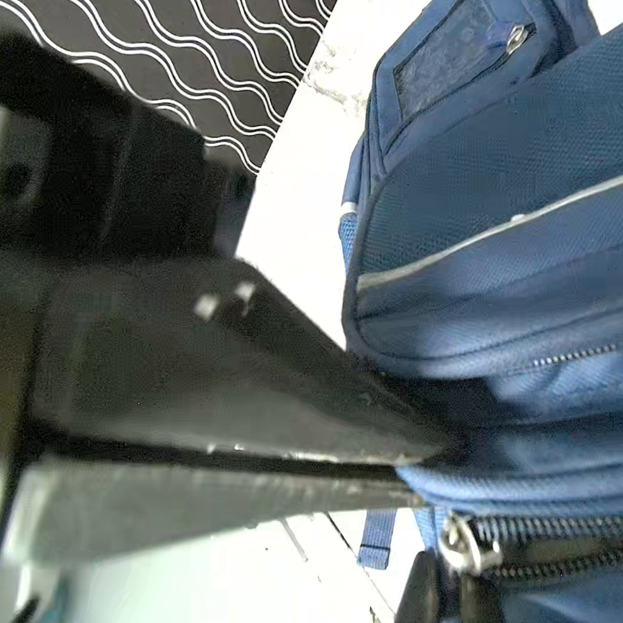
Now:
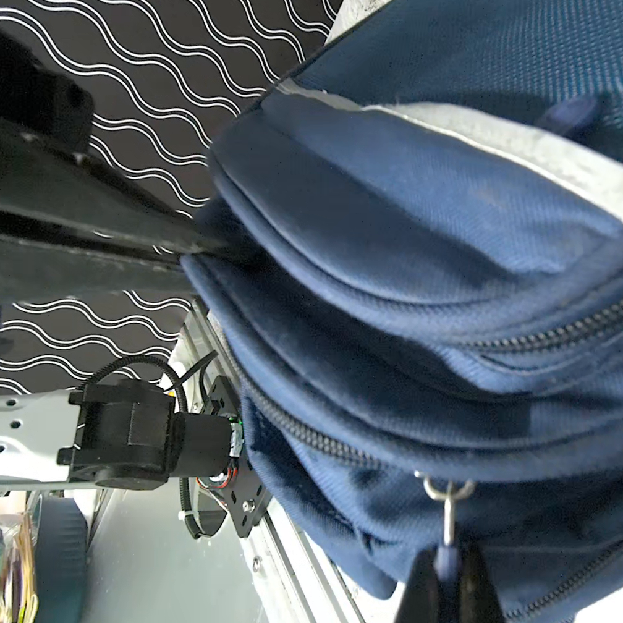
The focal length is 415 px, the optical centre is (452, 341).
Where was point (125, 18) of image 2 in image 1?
[117, 8]
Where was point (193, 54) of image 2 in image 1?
[186, 46]
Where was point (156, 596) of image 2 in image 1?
[153, 593]
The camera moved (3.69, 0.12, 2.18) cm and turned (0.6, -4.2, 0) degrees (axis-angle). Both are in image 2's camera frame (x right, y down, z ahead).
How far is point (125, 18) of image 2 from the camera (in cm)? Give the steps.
Match in image 1: (117, 8)
Lens distortion: small, but non-square pixels can throw off triangulation
Estimated depth ≈ 50.9 cm
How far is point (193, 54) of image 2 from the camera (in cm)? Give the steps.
Match in image 1: (186, 46)
Lens distortion: small, but non-square pixels can throw off triangulation
Estimated depth ≈ 56.2 cm
